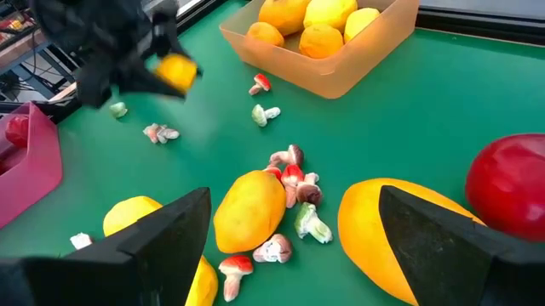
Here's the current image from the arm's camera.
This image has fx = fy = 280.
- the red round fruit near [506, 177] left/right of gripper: Right.
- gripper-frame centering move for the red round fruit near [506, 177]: Right 14 centimeters / down 2 centimeters.
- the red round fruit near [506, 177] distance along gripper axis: 7 centimeters.
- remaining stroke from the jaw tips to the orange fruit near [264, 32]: 36 centimeters.
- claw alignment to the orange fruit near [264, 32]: Left 2 centimeters / up 8 centimeters.
